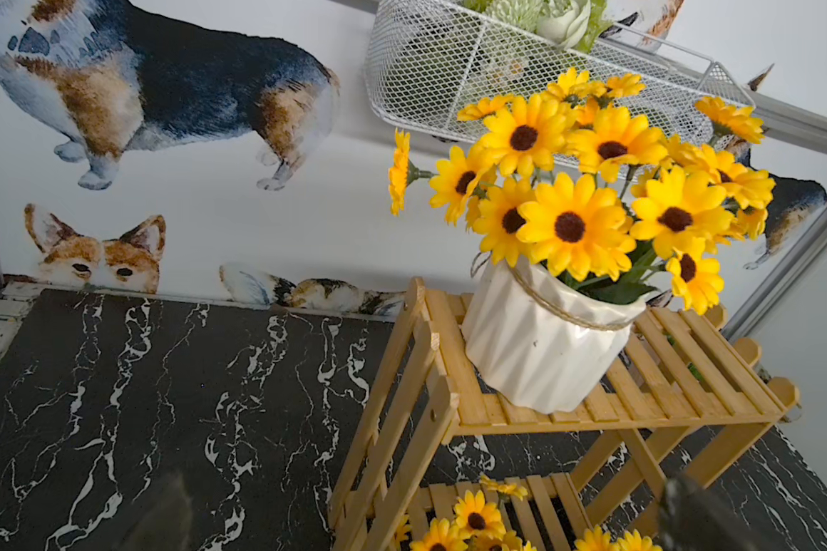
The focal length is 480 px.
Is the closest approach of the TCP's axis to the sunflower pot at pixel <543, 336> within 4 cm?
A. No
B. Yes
A
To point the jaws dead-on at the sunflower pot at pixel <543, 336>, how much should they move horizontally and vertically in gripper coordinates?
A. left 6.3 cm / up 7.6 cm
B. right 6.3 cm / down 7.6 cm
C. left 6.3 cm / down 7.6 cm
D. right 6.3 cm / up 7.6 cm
B
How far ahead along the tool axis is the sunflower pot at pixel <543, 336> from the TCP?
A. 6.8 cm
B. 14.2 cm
B
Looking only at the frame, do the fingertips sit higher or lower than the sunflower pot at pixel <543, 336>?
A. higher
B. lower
B
